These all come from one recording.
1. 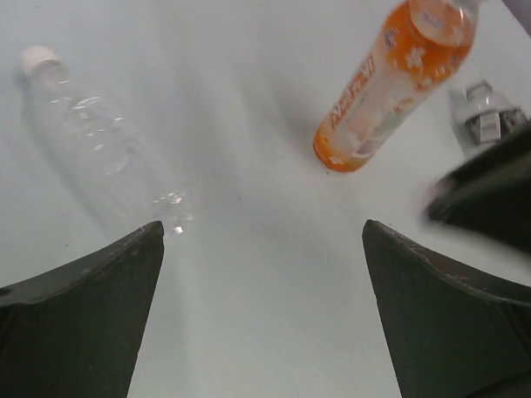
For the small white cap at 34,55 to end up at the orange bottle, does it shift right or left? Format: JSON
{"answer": "right"}
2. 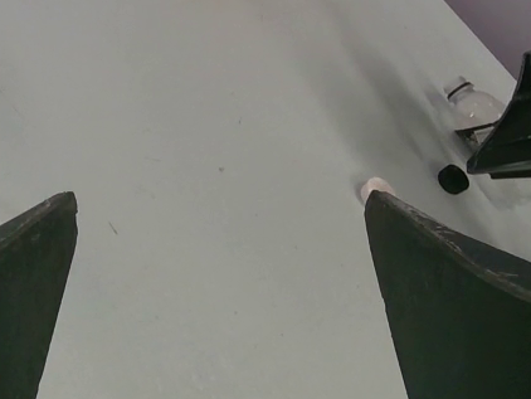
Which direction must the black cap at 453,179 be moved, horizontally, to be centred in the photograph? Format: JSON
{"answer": "left"}
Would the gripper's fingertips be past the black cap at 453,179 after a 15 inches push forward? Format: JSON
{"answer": true}
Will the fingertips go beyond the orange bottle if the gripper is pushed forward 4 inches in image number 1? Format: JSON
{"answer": false}
